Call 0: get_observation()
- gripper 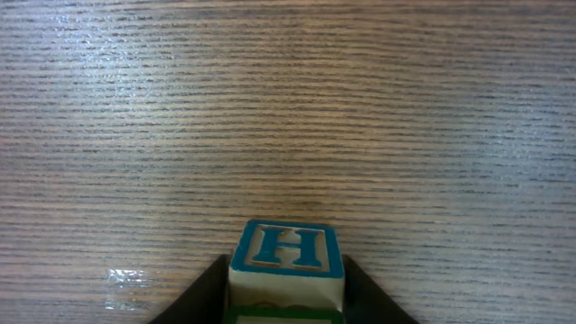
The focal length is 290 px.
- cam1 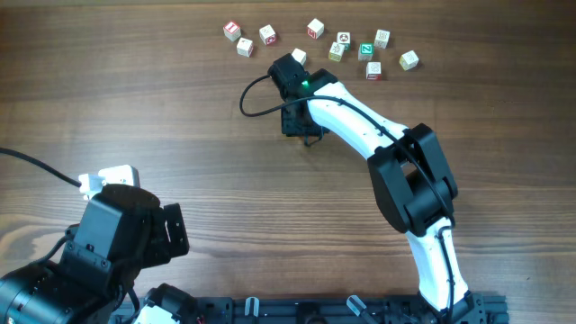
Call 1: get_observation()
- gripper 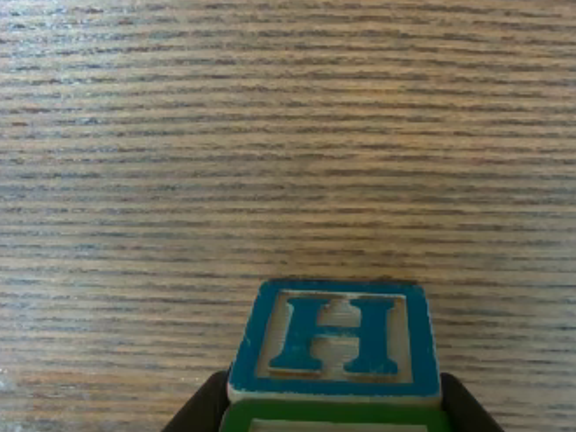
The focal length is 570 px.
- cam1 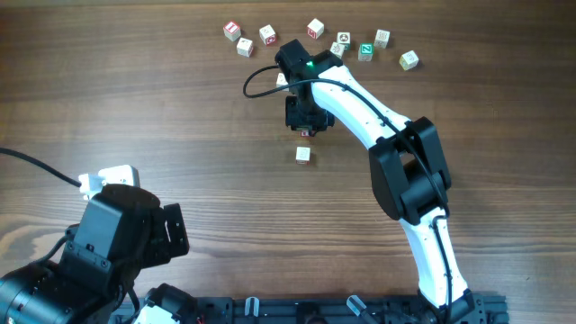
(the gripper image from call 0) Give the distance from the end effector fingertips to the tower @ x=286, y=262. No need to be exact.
2 cm

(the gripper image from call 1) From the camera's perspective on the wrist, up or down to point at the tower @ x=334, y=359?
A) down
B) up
B

